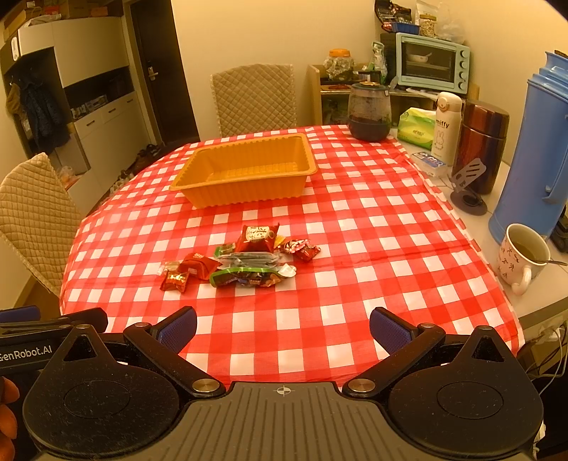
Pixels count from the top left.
Q: Compute the norm of the vector from the point at (126,158) to the point at (337,265). [cm] Answer in JSON.
A: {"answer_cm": 291.3}
Q: Please determine whether the point at (402,88) is closer to the camera than the point at (105,182). Answer in JSON.
A: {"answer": true}
Q: The point at (483,243) to the point at (103,321), how far in cm? Answer in JSON.
A: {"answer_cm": 52.4}
Q: Please verify whether the lens is less than 27 centimeters from the point at (103,321). Answer in JSON.
A: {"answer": true}
Q: What depth does the camera see the point at (224,304) at in cm? Answer in JSON.
A: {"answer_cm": 33.7}
Q: Using depth, how far is the point at (402,88) from the point at (224,304) in cm? Answer in JSON.
A: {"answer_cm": 134.3}
Q: Tell me how far into the scene the point at (126,158) sits, measured from the camera. [cm] Answer in JSON.
A: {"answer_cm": 243.3}
Q: Find the distance between the point at (337,265) and the camera. [cm] Answer in JSON.
A: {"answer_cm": 36.7}
